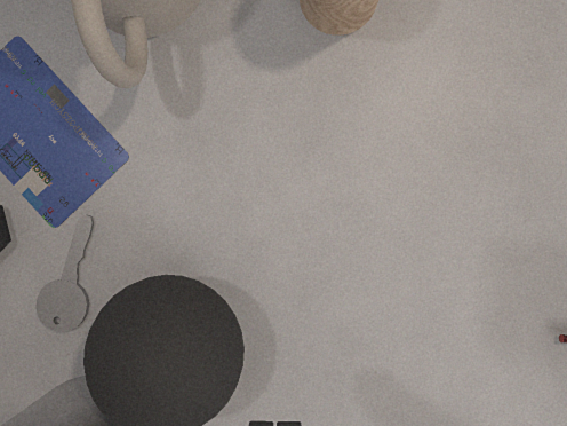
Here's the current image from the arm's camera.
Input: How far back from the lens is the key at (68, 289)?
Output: 245 millimeters
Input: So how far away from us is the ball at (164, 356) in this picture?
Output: 181 millimeters
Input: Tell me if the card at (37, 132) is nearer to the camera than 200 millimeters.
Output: No
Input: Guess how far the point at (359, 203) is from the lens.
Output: 242 millimeters
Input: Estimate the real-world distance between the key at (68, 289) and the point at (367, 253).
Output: 149 millimeters
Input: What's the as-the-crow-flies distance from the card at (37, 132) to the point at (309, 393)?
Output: 188 millimeters
